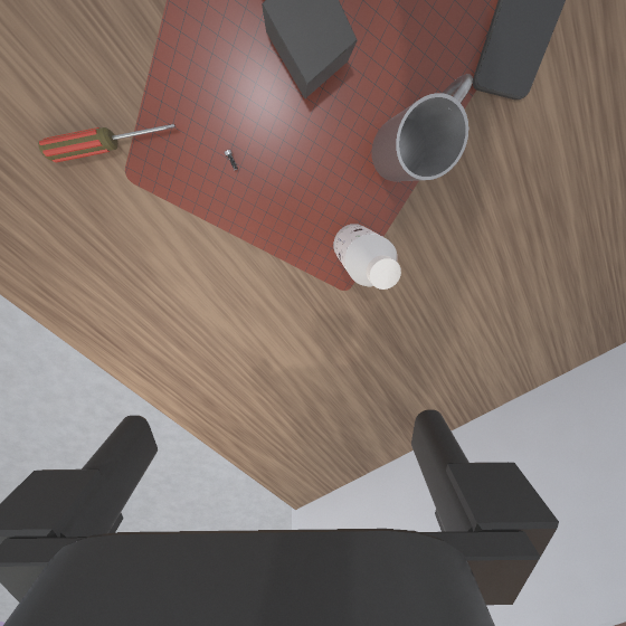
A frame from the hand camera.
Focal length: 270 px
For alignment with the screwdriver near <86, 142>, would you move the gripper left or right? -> For the screwdriver near <86, 142>, it's left.
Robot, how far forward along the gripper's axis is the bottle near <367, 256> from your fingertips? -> Still 18cm.
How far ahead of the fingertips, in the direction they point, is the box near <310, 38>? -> 25cm or so.
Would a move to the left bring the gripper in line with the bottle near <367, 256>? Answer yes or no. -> no
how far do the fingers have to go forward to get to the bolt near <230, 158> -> Approx. 29cm.
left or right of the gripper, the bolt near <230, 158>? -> Left.
